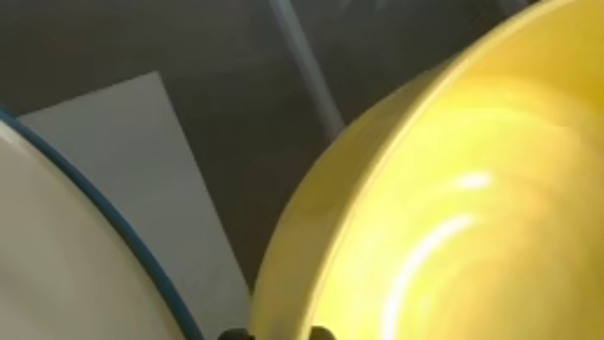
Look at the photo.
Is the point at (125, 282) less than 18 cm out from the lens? yes
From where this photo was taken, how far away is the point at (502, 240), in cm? about 15.2 cm
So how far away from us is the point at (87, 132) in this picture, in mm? about 197 mm
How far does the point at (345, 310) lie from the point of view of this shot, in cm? about 13.9 cm
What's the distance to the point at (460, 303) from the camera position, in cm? about 15.0 cm
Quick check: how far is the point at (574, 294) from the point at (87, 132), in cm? about 12.3 cm
